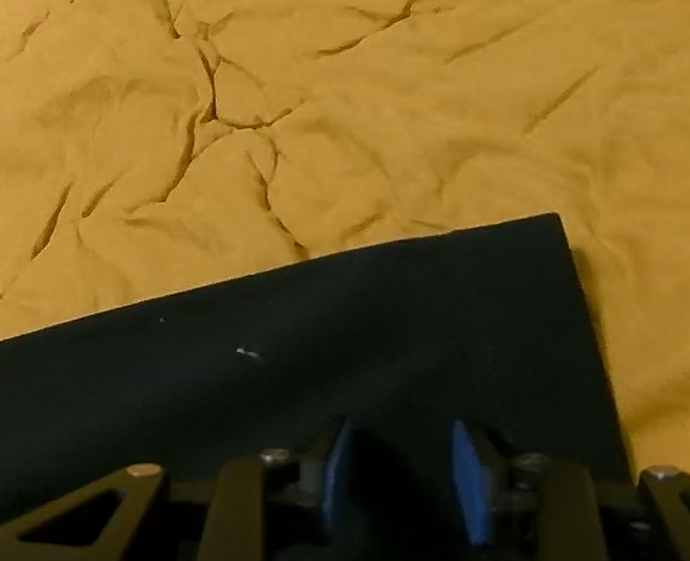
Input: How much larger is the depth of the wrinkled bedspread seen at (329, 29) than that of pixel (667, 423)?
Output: About 0.174 m.
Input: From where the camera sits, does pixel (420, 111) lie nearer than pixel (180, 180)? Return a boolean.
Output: True
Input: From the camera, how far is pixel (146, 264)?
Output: About 0.272 m.
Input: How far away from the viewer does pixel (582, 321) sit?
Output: About 0.149 m.
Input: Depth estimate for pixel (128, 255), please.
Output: About 0.281 m.
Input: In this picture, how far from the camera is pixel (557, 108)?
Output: About 0.233 m.
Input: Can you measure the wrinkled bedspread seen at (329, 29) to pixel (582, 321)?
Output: About 0.241 m.
